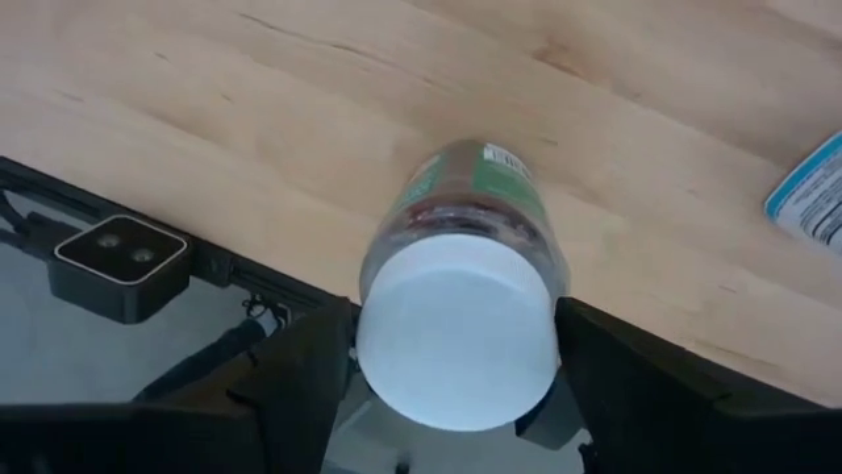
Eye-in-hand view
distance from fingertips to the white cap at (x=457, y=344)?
The white cap at (x=457, y=344) is located 0.016 metres from the end effector's fingertips.
